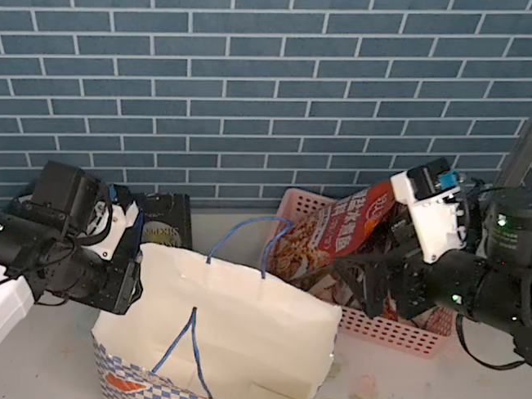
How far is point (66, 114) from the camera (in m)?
1.10
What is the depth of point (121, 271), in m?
0.69
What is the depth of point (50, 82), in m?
1.04
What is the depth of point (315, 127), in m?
1.12
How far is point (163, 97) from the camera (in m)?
1.07
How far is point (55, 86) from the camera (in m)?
1.05
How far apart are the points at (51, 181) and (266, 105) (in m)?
0.59
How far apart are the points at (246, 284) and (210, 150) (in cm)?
44.7
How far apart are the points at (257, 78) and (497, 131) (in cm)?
47.5
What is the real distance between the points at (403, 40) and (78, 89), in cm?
55.5
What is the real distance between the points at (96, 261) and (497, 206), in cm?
40.4
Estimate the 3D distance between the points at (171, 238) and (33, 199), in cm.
58.5
